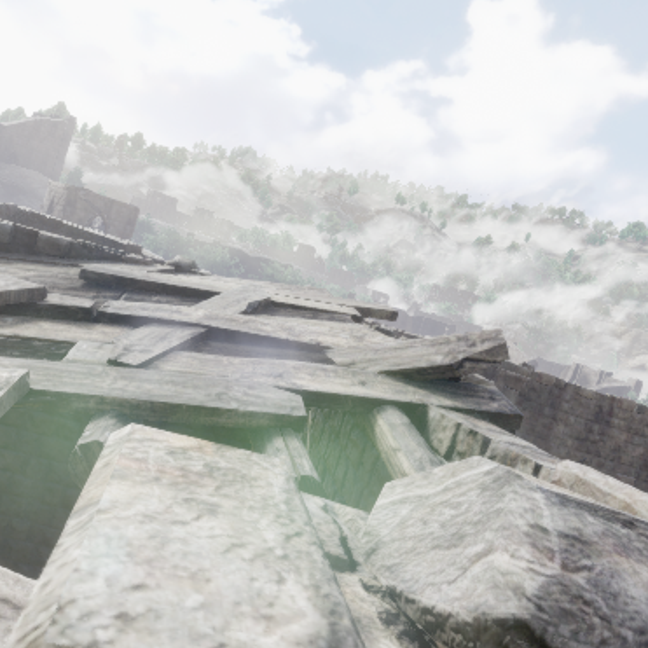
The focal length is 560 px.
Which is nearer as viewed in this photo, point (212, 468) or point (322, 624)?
point (322, 624)

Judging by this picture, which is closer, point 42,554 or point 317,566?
point 317,566

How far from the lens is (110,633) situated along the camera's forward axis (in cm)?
63

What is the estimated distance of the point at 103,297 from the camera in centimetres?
760

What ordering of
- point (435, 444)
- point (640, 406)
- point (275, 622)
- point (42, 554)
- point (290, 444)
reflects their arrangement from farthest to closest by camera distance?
point (640, 406) → point (42, 554) → point (435, 444) → point (290, 444) → point (275, 622)

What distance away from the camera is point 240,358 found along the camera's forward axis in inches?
231

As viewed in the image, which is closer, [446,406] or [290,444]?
[290,444]

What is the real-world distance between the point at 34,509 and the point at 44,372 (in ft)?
23.0

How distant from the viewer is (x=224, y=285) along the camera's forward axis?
928cm

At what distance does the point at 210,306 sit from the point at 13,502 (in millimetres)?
6164

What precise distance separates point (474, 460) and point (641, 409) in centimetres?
2607

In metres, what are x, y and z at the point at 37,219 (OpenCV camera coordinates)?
(-10.00, -3.65, 17.98)

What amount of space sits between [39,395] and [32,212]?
16620 mm

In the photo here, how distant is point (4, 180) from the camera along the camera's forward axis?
218ft

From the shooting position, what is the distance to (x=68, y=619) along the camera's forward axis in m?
0.62

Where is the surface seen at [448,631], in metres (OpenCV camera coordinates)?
(0.18, 0.47, 0.94)

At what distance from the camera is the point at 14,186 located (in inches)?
2630

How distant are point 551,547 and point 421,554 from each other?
21 cm

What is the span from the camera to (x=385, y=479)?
6.02 meters

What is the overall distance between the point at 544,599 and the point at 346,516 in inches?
18.5

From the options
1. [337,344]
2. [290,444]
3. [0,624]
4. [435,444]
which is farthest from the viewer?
[337,344]

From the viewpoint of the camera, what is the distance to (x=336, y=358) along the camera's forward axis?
656 centimetres

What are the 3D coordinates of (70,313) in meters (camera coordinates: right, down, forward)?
(-2.98, -0.12, 6.19)
